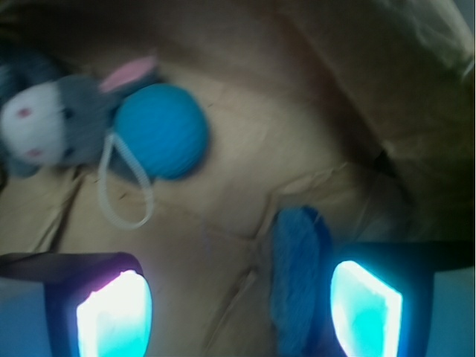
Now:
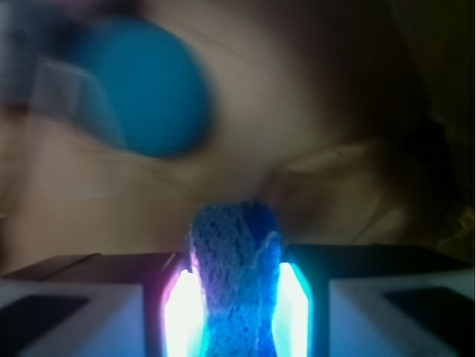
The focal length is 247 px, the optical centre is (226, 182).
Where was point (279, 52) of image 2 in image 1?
[267, 101]
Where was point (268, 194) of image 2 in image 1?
[272, 218]
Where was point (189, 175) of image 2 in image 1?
[202, 208]
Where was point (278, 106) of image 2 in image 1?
[271, 144]
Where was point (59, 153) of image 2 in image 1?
[94, 199]
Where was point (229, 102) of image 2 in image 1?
[230, 145]
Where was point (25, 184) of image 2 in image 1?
[66, 226]
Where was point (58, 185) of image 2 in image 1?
[94, 225]
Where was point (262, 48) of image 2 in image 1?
[252, 100]
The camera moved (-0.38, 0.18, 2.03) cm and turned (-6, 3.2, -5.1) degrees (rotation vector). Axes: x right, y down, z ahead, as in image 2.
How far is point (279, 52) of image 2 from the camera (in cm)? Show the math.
In image 1: (267, 101)
Lens distortion: small
Without the rotation = (267, 101) rotated by (6, -3.2, 5.1) degrees = (263, 76)
Disparity in y = 76 - 52 = 24 px
Pixels from centre = 76 - 182 = -106 px
Depth = (focal length × move down - pixels from centre × move ahead) / disparity = (247 × 0.18 - (-106) × 2.03) / 24 = (44.46 - (-215.18)) / 24 = 259.64 / 24 = 10.8 cm
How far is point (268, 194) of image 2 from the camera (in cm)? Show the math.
In image 1: (272, 218)
Lens distortion: small
Without the rotation = (272, 218) rotated by (6, -3.2, 5.1) degrees = (255, 195)
Disparity in x = 255 - 268 = -13 px
Pixels from centre = 255 - 226 = 29 px
Depth = (focal length × move right - pixels from centre × move ahead) / disparity = (247 × (-0.38) - 29 × 2.03) / (-13) = (-93.86 - 58.87) / (-13) = -152.73 / (-13) = 11.7 cm
